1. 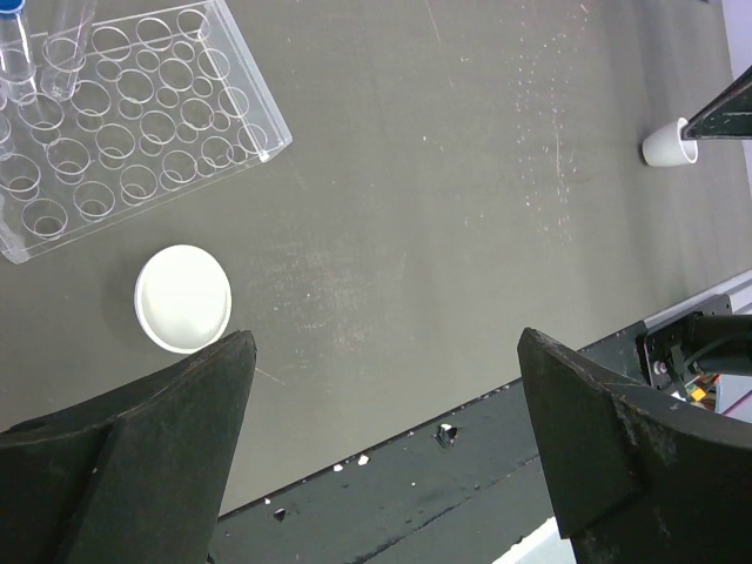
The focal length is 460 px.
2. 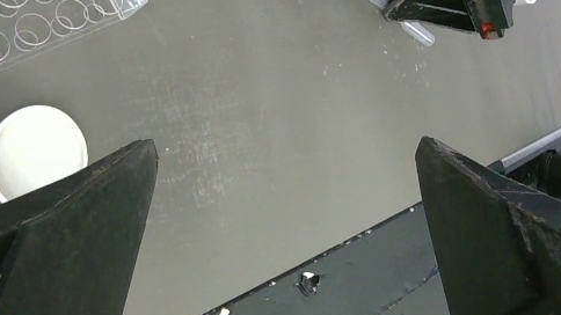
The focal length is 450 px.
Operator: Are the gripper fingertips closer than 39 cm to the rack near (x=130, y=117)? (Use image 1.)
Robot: Yes
